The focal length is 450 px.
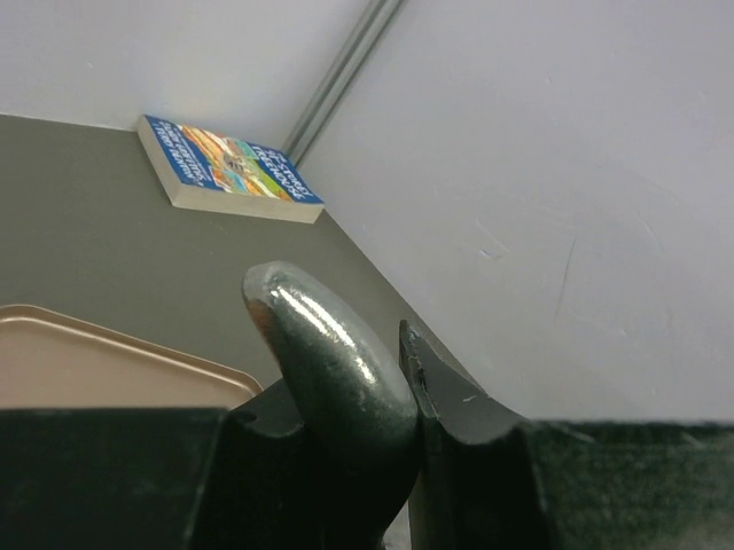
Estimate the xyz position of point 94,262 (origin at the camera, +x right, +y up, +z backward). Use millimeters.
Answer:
(-221, 10, -352)

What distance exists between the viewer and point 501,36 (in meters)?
0.537

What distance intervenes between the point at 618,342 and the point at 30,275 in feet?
1.863

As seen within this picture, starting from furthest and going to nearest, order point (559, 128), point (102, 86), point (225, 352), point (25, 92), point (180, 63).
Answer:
point (559, 128) > point (180, 63) > point (102, 86) > point (25, 92) > point (225, 352)

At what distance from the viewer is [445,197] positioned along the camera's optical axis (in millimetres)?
603

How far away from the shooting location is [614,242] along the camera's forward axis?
0.504 metres

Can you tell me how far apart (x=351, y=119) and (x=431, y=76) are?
0.136 m

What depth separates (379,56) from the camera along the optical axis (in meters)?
0.626

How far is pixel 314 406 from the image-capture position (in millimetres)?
61

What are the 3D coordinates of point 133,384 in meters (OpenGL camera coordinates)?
(-0.163, -0.074, -0.303)

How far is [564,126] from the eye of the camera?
51.5cm

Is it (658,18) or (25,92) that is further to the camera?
(658,18)

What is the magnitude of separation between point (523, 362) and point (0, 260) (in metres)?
0.538

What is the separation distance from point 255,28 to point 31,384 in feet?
1.434

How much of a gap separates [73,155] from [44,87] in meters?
0.065

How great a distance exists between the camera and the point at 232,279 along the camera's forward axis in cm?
43.6

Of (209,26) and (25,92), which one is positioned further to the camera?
(209,26)

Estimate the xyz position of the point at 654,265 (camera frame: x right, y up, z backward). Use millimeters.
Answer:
(308, 12, -486)

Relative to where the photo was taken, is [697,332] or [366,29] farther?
[366,29]

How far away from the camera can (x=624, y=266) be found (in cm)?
50.1

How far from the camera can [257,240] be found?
0.505m

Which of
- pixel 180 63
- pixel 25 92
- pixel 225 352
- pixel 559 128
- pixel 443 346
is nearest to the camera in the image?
pixel 225 352

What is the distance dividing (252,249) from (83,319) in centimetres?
19.8
